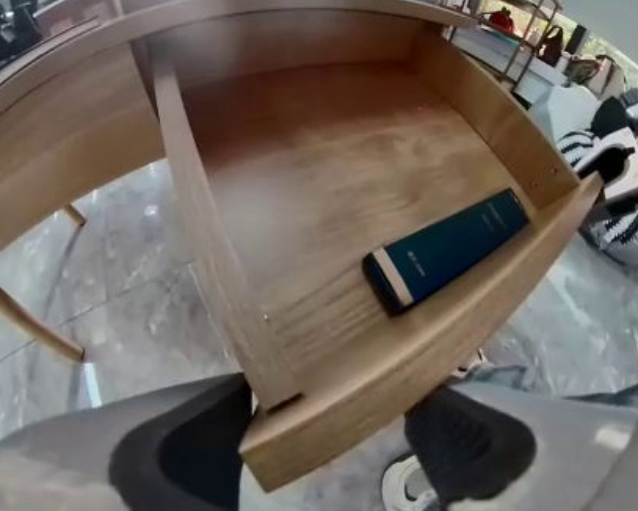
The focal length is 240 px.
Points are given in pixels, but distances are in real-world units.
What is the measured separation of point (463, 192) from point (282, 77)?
22.0cm

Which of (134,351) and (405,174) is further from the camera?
(134,351)

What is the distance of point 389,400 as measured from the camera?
87 mm

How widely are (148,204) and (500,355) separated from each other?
37.12 inches

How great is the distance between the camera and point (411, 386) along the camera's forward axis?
0.288 feet

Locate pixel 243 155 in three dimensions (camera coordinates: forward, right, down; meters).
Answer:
(0.181, -0.062, -0.082)

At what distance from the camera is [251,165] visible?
179mm

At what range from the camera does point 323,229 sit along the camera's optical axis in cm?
17.2

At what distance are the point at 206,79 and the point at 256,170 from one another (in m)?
0.13

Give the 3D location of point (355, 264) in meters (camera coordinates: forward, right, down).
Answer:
(0.166, 0.026, 0.006)

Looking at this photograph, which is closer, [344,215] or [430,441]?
[430,441]

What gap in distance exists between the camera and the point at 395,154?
0.21 meters

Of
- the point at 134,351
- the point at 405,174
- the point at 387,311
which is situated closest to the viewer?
the point at 387,311

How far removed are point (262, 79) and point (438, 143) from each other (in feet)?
0.65

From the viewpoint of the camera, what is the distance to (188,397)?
0.08 meters

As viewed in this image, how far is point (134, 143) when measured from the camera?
174 mm

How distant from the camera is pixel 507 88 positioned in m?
1.06

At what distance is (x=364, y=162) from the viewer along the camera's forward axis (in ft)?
0.65

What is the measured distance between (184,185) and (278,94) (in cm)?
16.2

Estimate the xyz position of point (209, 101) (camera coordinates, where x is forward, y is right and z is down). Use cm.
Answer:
(19.3, -10.6, -14.9)

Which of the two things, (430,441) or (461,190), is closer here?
(430,441)

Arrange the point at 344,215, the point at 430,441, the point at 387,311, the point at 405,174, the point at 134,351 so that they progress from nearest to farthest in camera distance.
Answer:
the point at 430,441
the point at 387,311
the point at 344,215
the point at 405,174
the point at 134,351

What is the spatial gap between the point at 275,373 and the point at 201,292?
0.43m
